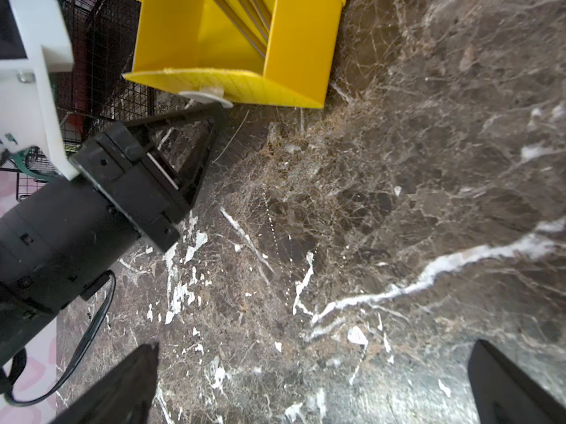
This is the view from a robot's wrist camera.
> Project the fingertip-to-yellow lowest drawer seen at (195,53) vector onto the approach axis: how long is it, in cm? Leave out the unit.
27.8
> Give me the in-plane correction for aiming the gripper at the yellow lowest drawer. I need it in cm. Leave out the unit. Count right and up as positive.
(-11.7, +6.1)
